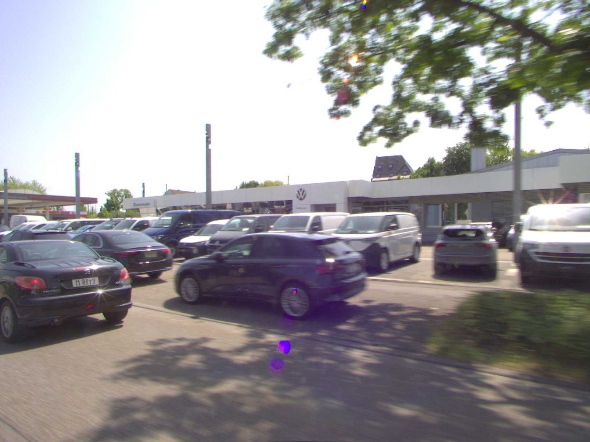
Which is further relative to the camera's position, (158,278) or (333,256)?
(158,278)

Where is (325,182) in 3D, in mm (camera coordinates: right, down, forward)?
(2237, -2664, 26416)

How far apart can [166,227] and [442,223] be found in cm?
1816

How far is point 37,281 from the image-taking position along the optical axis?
15.6 ft

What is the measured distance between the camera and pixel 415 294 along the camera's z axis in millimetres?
7914

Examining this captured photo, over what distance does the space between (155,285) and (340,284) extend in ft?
19.8

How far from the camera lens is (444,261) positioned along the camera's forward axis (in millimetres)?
10200

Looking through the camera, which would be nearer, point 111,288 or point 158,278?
point 111,288

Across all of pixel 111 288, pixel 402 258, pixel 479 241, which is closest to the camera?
pixel 111 288

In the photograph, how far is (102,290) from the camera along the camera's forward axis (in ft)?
16.8

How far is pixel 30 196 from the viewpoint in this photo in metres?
53.4

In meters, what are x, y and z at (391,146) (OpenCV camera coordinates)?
(2.47, -1.84, 9.22)

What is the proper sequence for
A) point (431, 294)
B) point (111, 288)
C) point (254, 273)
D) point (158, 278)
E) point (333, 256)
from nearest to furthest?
point (111, 288) → point (333, 256) → point (254, 273) → point (431, 294) → point (158, 278)

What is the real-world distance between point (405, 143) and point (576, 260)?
462 centimetres

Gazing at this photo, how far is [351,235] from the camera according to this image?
458 inches

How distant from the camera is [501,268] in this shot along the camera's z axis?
1195cm

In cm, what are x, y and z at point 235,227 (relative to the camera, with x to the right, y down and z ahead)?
(-243, 26, 1480)

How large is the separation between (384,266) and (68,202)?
66648mm

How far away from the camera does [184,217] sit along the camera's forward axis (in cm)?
1805

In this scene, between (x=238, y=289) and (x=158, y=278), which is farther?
(x=158, y=278)

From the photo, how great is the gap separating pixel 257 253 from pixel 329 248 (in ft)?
4.50

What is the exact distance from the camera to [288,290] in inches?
247

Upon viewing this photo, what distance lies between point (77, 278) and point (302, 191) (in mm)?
22885
